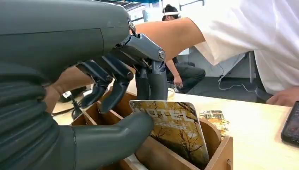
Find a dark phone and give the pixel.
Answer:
[291, 124]

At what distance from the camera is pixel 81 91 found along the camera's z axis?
775mm

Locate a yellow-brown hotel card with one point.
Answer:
(177,131)

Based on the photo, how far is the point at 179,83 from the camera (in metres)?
1.761

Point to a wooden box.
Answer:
(218, 149)
